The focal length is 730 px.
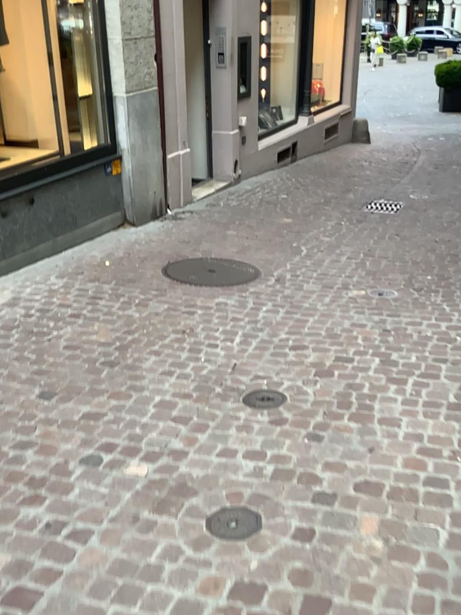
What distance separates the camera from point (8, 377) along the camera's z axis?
3520 mm

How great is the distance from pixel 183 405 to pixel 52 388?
636 millimetres

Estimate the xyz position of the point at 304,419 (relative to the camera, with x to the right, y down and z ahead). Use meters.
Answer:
(0.32, 0.48, 3.13)

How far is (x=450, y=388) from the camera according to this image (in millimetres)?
3340

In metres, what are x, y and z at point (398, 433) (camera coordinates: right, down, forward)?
(0.69, 0.52, 2.97)

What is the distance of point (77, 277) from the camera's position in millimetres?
4958

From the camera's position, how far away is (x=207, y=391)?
3.41m

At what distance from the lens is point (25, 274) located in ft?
16.3

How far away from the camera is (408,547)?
89.8 inches

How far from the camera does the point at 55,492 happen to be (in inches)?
103

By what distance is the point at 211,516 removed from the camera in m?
2.49

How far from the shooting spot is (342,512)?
2475 millimetres

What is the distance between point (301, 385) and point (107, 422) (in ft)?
3.05

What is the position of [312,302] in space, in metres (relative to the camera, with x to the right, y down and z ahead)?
(0.51, -0.03, 4.61)

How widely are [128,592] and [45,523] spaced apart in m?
0.46
